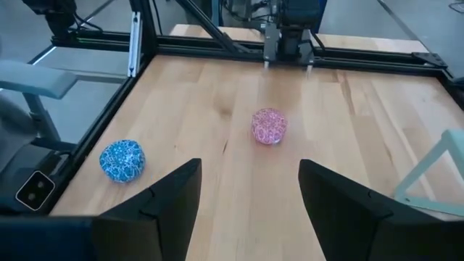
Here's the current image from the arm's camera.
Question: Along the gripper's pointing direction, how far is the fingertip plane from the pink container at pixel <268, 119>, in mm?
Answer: 291 mm

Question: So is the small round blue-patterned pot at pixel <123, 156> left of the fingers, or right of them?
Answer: left

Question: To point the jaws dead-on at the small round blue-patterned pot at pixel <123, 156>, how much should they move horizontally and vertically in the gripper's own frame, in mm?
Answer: left by 172 mm; down by 105 mm

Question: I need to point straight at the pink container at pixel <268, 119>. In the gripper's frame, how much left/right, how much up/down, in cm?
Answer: right by 5 cm; down by 7 cm

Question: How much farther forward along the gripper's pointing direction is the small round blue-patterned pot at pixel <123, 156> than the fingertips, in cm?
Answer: 22 cm

